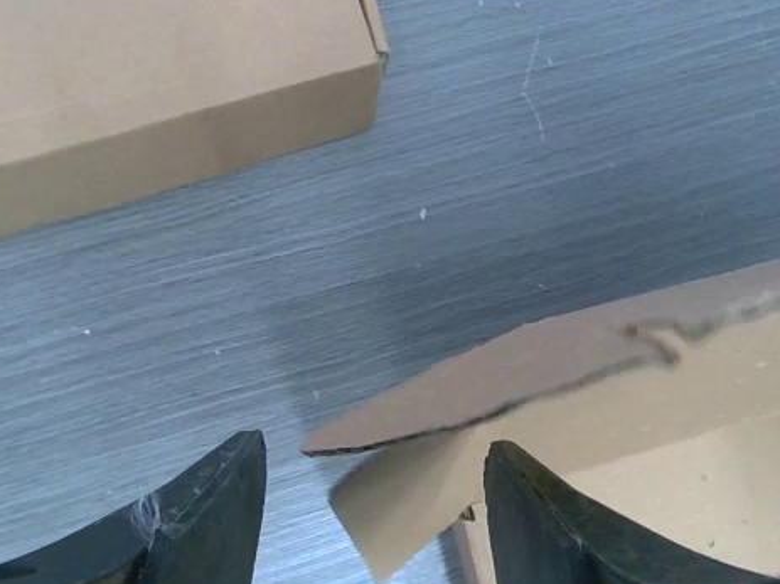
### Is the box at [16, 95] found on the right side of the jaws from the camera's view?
No.

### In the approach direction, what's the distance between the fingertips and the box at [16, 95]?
0.176 metres.

